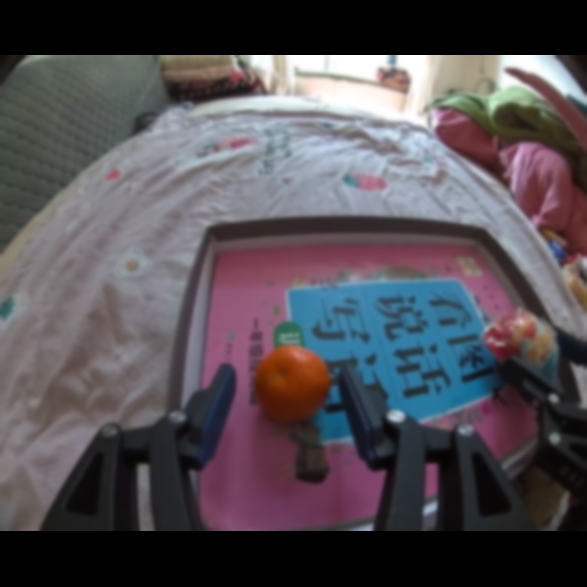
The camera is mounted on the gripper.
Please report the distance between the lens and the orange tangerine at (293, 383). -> 109 millimeters.
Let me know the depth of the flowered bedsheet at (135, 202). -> 264 millimeters.
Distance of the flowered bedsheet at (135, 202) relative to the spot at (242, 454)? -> 323 millimeters.
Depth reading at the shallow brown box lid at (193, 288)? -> 155 millimeters.
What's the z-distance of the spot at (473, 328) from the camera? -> 161 millimeters.
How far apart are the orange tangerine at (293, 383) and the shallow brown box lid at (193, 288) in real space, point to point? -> 94 millimeters.
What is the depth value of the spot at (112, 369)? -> 136 millimeters.
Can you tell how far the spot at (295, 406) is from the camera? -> 109 millimeters.
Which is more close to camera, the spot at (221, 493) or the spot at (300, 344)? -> The spot at (221, 493).
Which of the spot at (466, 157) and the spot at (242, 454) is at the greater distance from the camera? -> The spot at (466, 157).
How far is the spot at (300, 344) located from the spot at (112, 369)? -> 141 millimeters.
